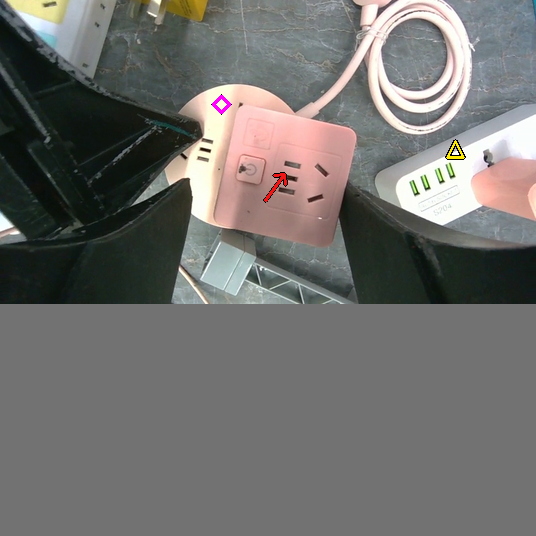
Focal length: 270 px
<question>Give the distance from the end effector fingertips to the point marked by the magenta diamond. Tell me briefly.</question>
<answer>Roughly 0.067 meters.</answer>
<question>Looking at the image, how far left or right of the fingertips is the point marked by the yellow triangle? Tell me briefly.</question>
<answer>That's 0.146 meters to the right.</answer>
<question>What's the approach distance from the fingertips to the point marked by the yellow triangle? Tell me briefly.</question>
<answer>It's 0.051 meters.</answer>
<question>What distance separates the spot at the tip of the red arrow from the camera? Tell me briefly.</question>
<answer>0.130 meters or so.</answer>
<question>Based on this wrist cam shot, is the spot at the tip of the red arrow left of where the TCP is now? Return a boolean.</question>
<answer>false</answer>
